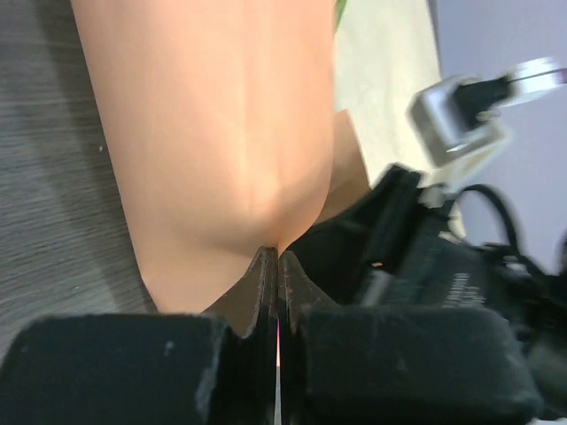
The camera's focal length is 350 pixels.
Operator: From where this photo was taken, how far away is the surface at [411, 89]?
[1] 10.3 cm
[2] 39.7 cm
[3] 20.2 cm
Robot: [2]
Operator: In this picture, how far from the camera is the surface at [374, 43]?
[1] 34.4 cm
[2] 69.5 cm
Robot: [1]
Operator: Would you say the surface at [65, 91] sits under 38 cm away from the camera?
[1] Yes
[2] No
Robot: [1]
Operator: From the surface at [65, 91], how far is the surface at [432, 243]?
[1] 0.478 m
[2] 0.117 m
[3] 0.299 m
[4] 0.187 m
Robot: [4]
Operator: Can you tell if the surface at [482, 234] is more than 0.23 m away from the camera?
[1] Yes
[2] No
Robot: [1]
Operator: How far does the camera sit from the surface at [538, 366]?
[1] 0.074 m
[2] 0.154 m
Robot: [2]
